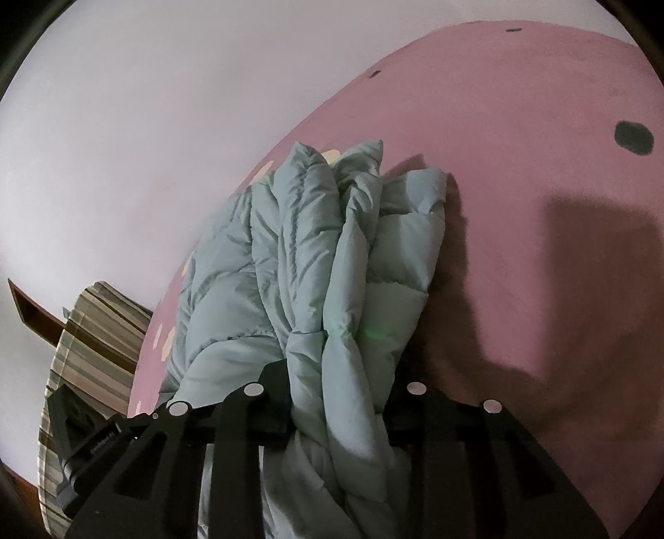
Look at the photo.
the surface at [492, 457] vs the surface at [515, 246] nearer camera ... The surface at [492, 457]
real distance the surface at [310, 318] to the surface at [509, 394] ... 3.6 in
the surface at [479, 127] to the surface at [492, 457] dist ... 8.8 in
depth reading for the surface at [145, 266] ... 31.6 in
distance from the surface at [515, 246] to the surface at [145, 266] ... 43.2 in
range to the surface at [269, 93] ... 20.3 in
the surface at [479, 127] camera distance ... 6.4 in
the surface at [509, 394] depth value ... 3.2 in
